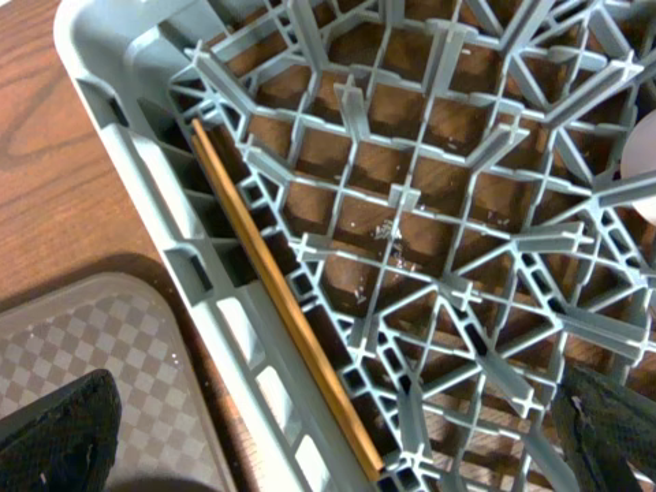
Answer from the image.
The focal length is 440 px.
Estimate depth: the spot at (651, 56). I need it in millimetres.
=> 230
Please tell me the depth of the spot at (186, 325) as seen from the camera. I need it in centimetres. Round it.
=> 30
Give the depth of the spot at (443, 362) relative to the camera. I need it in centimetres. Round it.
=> 27
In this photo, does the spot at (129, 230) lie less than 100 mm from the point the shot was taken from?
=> no
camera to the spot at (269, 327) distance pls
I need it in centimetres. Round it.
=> 25
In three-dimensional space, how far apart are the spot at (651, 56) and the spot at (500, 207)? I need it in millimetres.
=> 108
